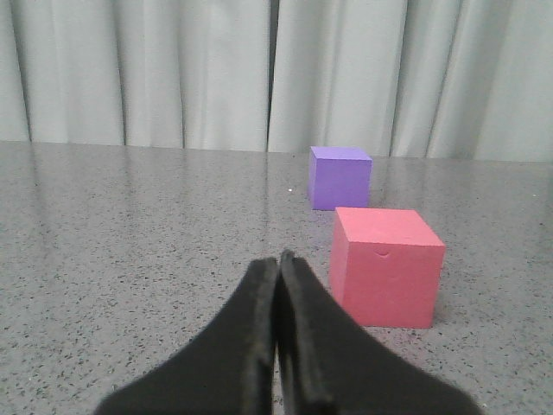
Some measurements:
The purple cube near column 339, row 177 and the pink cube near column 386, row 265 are 208 mm apart.
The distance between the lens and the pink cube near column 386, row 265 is 264 mm.
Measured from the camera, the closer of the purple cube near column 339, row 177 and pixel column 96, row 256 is pixel column 96, row 256.
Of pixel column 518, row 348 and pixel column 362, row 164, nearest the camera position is pixel column 518, row 348.
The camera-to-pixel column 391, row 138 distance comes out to 729 mm.
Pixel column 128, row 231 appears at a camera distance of 402 mm.
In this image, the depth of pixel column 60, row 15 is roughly 653 mm.
